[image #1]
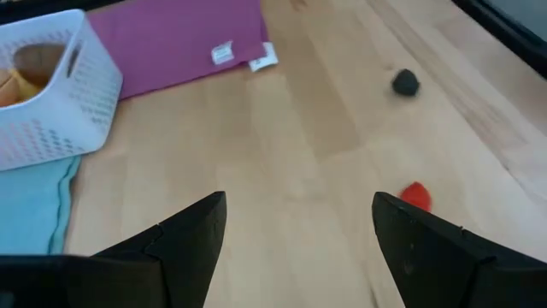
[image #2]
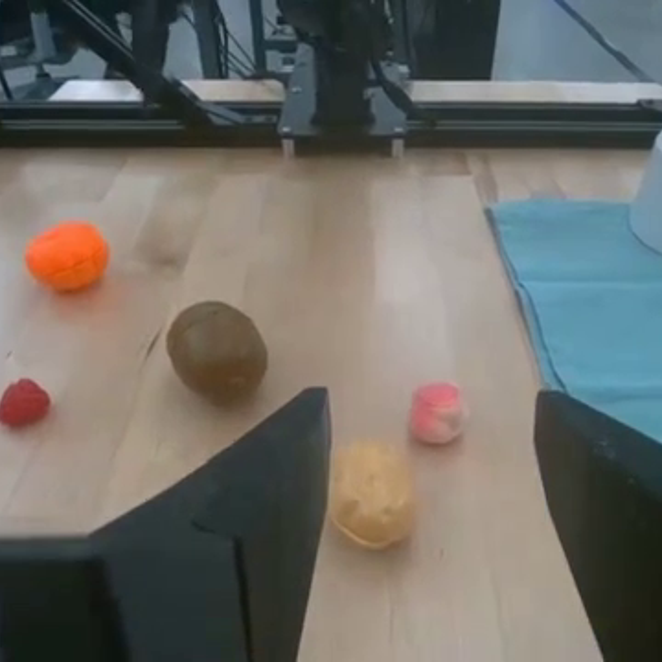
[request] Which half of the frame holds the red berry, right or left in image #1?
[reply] Right.
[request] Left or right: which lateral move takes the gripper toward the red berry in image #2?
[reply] Left.
